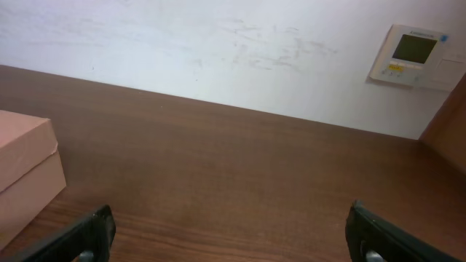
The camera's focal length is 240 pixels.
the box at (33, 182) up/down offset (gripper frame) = Down: 8 centimetres.
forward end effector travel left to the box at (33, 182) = 13 centimetres.
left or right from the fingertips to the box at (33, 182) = Left.
